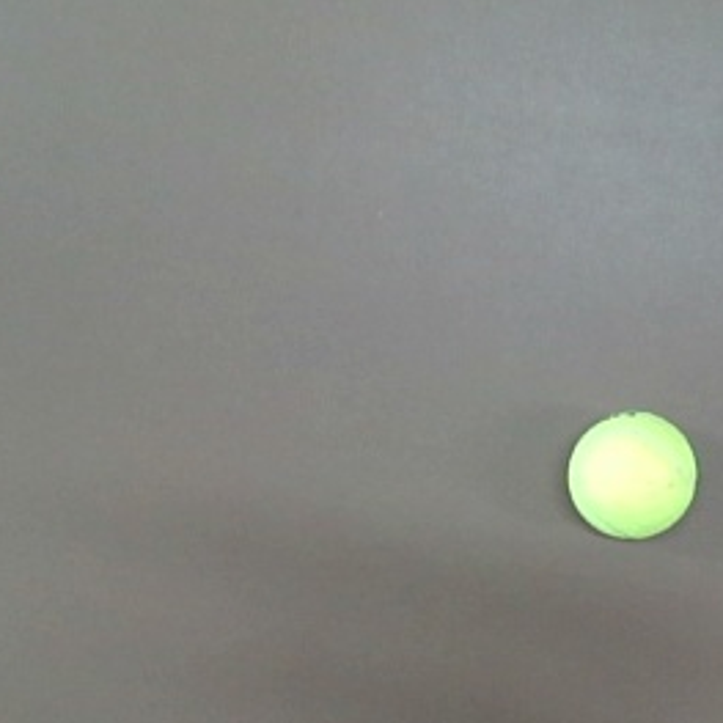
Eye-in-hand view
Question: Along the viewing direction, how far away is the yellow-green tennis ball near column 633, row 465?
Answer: Depth: 53.7 cm.

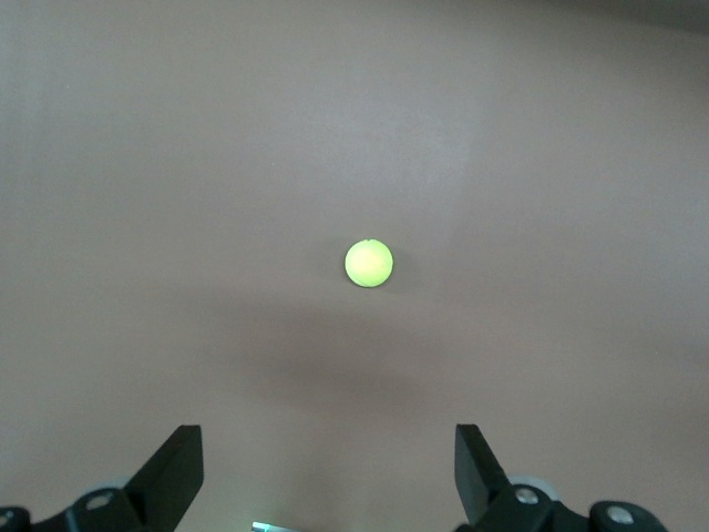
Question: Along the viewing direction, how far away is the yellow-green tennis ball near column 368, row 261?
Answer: Depth: 58.3 cm.

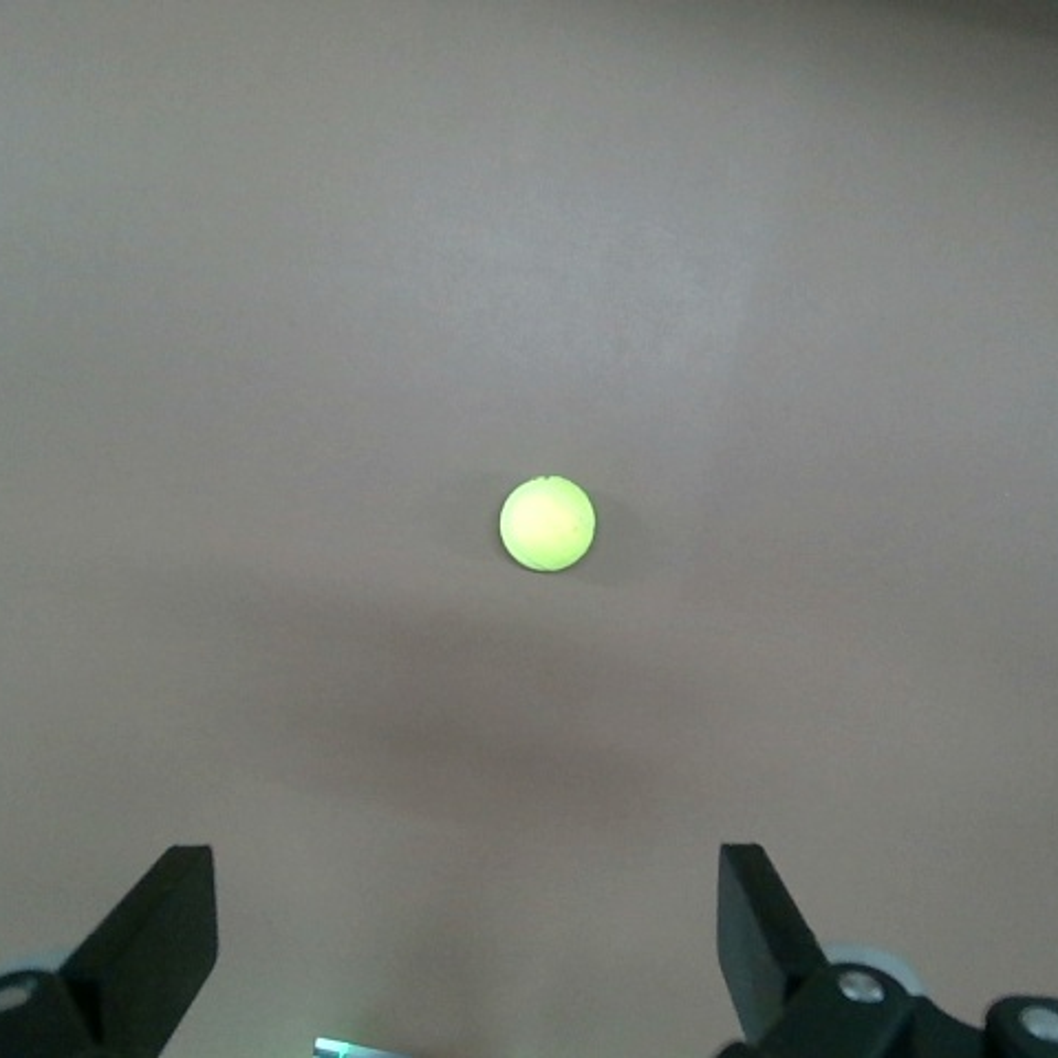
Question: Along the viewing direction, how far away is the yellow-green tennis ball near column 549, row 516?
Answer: Depth: 58.2 cm.

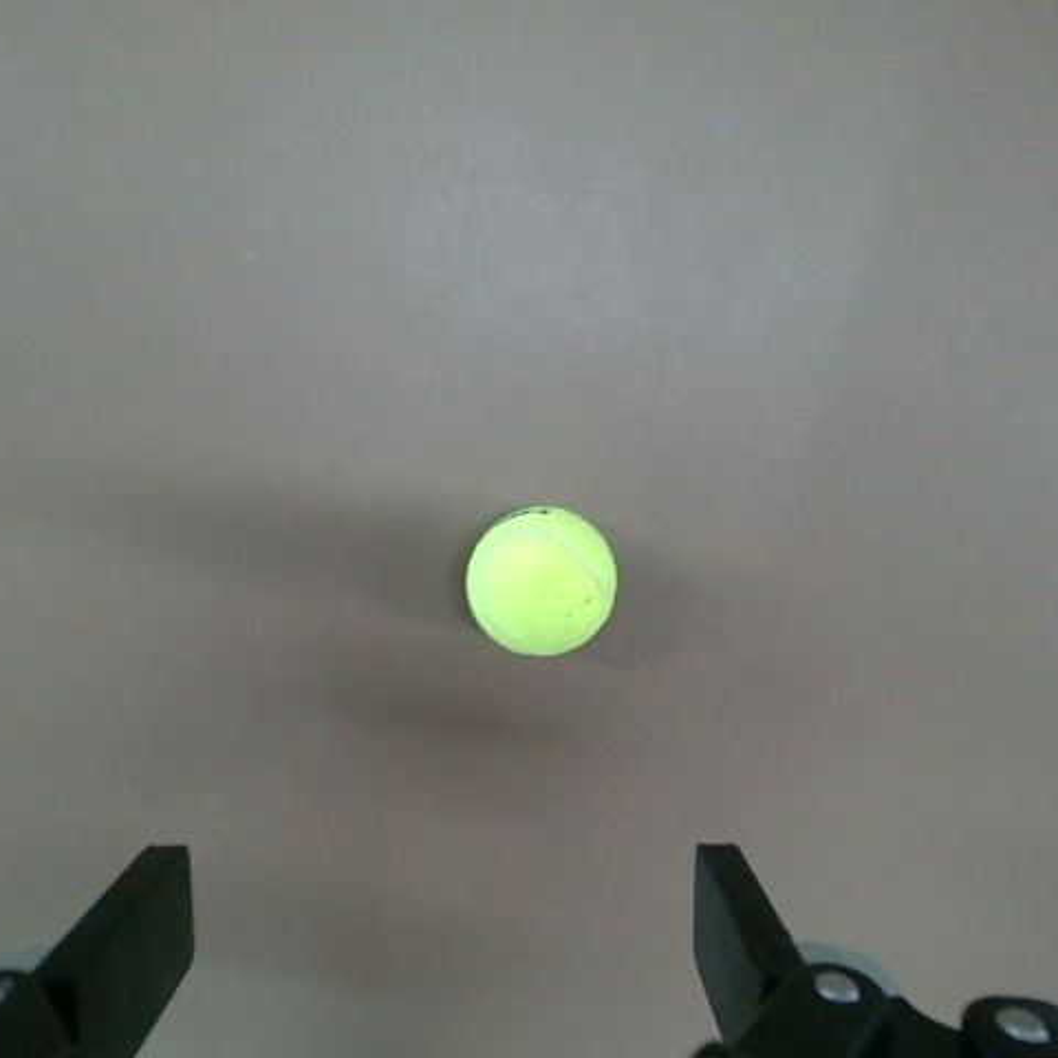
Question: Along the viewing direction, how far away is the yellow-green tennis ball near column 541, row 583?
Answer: Depth: 36.1 cm.

